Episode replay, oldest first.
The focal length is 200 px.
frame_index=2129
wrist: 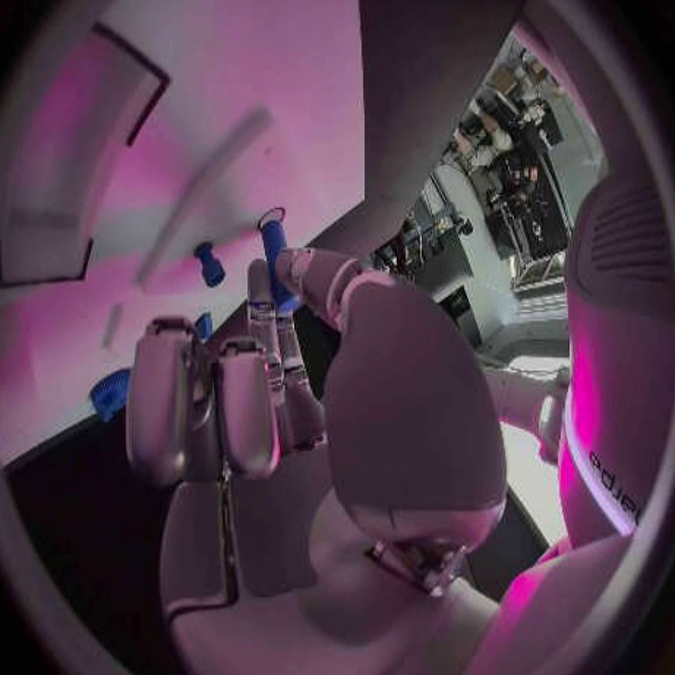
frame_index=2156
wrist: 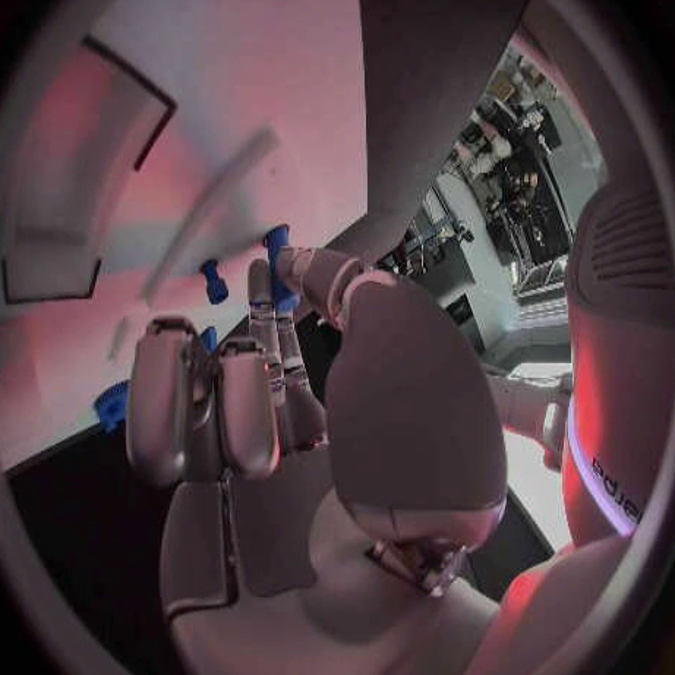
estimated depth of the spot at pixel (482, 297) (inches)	97.5
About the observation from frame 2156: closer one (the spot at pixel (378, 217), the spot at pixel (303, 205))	spot at pixel (303, 205)
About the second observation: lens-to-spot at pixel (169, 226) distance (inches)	2.5
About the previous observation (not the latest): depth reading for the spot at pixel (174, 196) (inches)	2.3
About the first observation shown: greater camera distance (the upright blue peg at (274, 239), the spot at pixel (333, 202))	spot at pixel (333, 202)
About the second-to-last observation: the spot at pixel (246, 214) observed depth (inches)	4.1
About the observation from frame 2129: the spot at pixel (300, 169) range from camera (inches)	4.1
